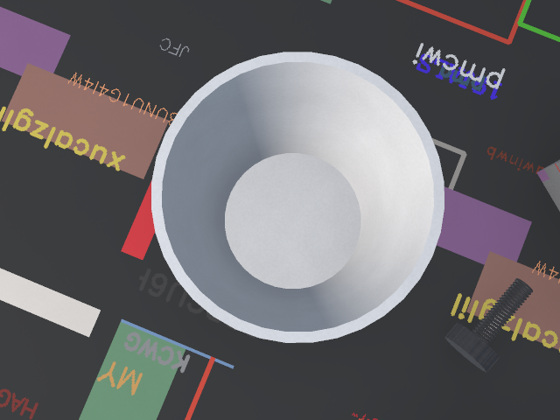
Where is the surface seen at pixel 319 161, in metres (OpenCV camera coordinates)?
(0.015, -0.019, 0.307)

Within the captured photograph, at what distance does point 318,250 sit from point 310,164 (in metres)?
0.033

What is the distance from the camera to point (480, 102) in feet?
1.029

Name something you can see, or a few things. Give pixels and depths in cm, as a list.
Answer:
- bolt (488, 327): 29.2 cm

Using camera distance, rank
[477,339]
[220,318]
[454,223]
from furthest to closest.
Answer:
[454,223]
[477,339]
[220,318]

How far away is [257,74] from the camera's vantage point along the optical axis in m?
0.234

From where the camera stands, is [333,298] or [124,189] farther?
[124,189]

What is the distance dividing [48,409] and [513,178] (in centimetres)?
19.7

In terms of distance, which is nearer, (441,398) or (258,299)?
(258,299)

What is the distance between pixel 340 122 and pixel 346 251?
0.059 meters

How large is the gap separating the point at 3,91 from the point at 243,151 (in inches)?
4.01

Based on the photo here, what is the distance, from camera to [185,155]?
0.241 metres

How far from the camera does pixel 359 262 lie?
0.936ft

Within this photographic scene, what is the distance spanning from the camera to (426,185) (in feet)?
0.760

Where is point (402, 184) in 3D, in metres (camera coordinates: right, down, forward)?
(0.038, -0.008, 0.253)

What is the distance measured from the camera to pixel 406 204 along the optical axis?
0.250 m

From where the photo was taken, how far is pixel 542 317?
30.5cm

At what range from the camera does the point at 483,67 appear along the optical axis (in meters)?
0.315
